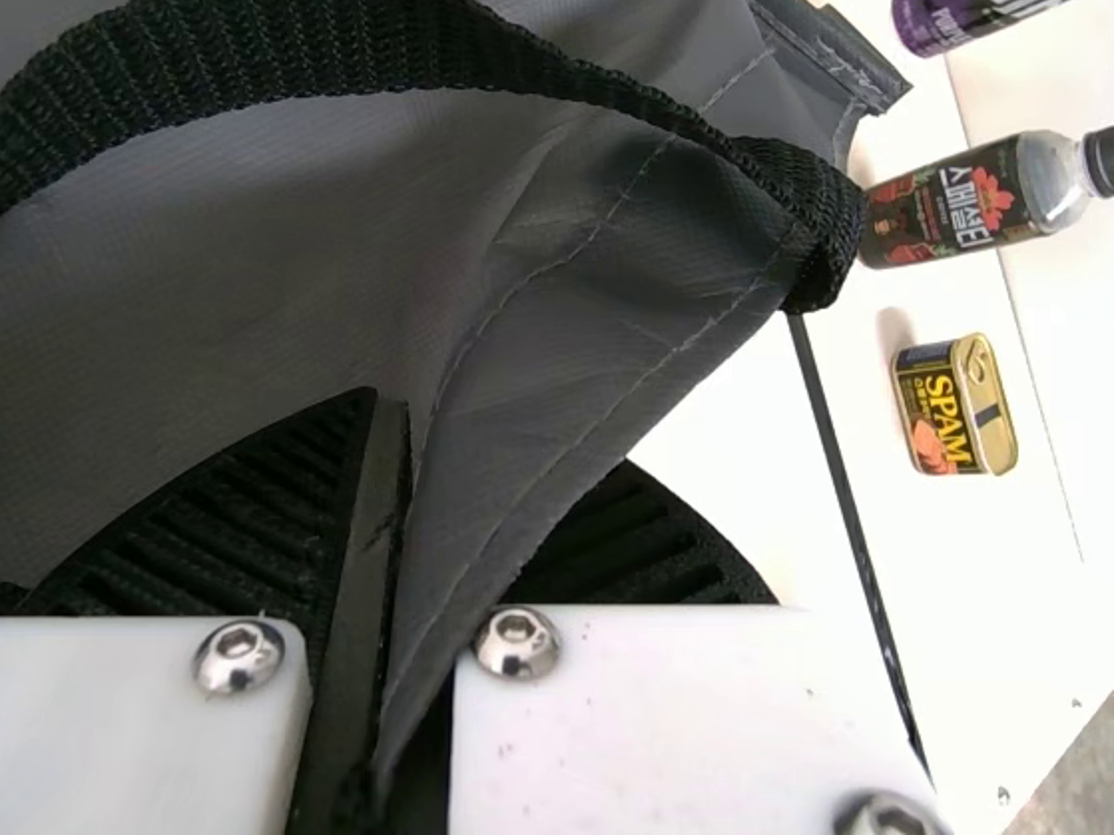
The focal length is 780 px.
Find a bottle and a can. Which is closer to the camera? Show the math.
Bottle: at (1015, 188), depth: about 46.0 cm
Can: at (947, 385), depth: about 52.8 cm
Compare the depths: 46.0 < 52.8
Closer to the camera: bottle
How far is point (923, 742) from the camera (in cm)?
51.4
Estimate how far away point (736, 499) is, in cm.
45.6
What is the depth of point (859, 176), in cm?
57.1
